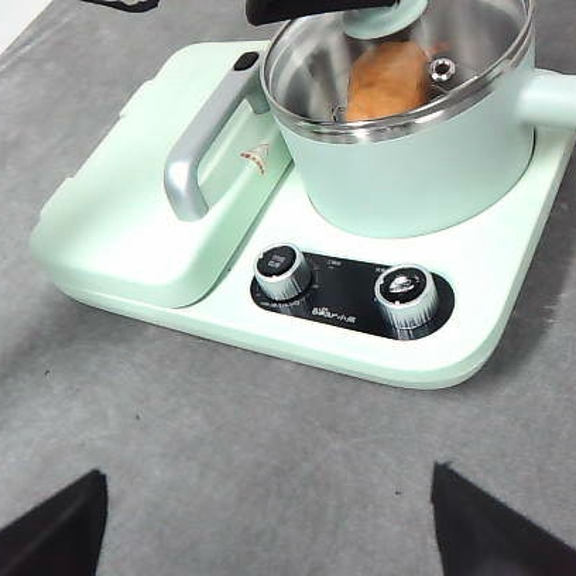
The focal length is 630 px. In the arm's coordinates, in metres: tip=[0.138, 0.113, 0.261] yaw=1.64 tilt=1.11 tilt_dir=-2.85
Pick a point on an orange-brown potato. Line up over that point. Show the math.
Orange-brown potato: pixel (384, 82)
Spot straight below the gripper: below the picture
Offset right in the picture ≈ 0.030 m
Offset up in the picture ≈ 0.286 m
Picture right, in the arm's axes = (cos(yaw), sin(yaw)) = (cos(1.64), sin(1.64)) = (-0.069, 0.998)
Picture up, in the arm's axes = (-sin(yaw), cos(yaw)) = (-0.998, -0.069)
Move = offset right × picture right + offset up × picture up = 0.030 × (-0.069, 0.998) + 0.286 × (-0.998, -0.069) = (-0.287, 0.010) m
New position = tip + move = (0.138, 0.113) + (-0.287, 0.010) = (-0.149, 0.123) m
Distance to move = √((-0.287)² + 0.010²) = 0.287 m
Lined up before the move (within 0.02 m)? 0.287 ≥ 0.02, so no
